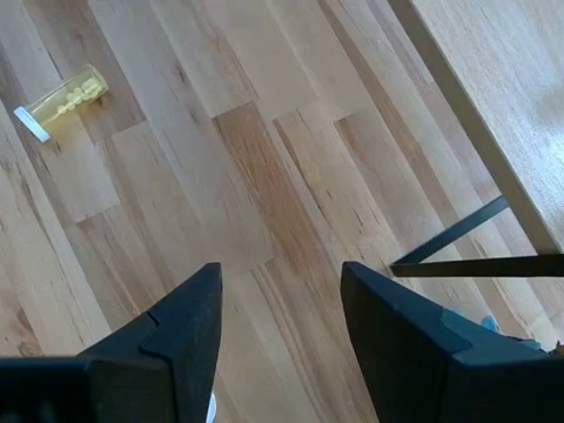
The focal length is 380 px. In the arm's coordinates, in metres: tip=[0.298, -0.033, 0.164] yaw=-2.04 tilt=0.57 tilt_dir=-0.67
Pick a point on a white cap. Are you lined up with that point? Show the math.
White cap: pixel (31, 123)
Spot straight below the gripper: (237, 284)
Offset right in the image ≈ -0.143 m
Offset up in the image ≈ 0.105 m
Image right, in the arm's axes = (cos(yaw), sin(yaw)) = (cos(-2.04), sin(-2.04)) = (-0.452, -0.892)
Image up, in the arm's axes = (-sin(yaw), cos(yaw)) = (0.892, -0.452)
Move = offset right * image right + offset up * image up = -0.143 * (-0.452, -0.892) + 0.105 * (0.892, -0.452) = (0.158, 0.080) m
Goal = tip + move = (0.298, -0.033) + (0.158, 0.080) = (0.456, 0.047) m
Distance to move = sqrt(0.158^2 + 0.080^2) = 0.177 m
Lined up (within 0.02 m)? 0.177 >= 0.02, so no
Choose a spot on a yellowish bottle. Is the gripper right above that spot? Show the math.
Yellowish bottle: pixel (84, 87)
Spot straight below the gripper: (237, 284)
Offset right in the image ≈ -0.116 m
Offset up in the image ≈ 0.142 m
Image right, in the arm's axes = (cos(yaw), sin(yaw)) = (cos(-2.04), sin(-2.04)) = (-0.452, -0.892)
Image up, in the arm's axes = (-sin(yaw), cos(yaw)) = (0.892, -0.452)
Move = offset right * image right + offset up * image up = -0.116 * (-0.452, -0.892) + 0.142 * (0.892, -0.452) = (0.179, 0.039) m
Goal = tip + move = (0.298, -0.033) + (0.179, 0.039) = (0.477, 0.006) m
Distance to move = sqrt(0.179^2 + 0.039^2) = 0.183 m
Lined up (within 0.02 m)? 0.183 >= 0.02, so no
